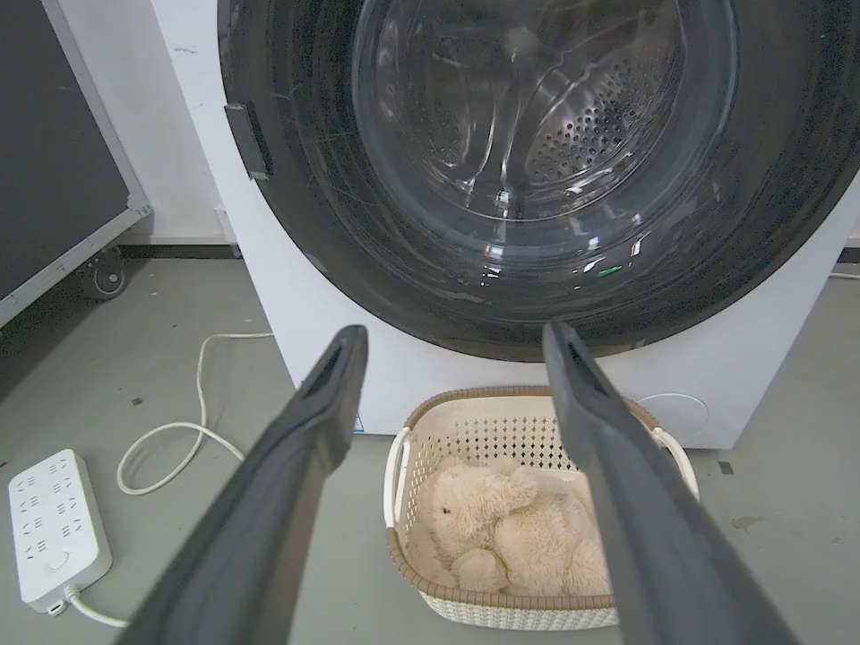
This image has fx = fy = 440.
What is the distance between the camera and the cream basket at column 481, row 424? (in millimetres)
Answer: 568 mm
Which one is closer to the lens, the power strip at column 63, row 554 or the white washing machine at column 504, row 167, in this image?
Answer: The white washing machine
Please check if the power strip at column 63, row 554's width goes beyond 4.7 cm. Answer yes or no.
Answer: Yes
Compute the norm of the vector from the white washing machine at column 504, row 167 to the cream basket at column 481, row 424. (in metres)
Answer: 0.320 m
